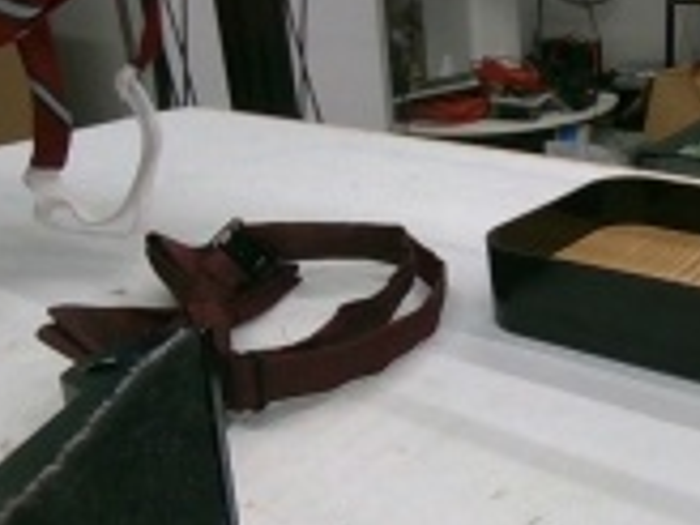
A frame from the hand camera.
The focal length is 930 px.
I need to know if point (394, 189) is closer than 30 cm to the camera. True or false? False.
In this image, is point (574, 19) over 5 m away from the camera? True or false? False.
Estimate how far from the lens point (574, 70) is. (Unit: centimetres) Maybe 306.0 cm.
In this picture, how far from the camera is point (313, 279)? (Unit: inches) About 14.9 in from the camera.
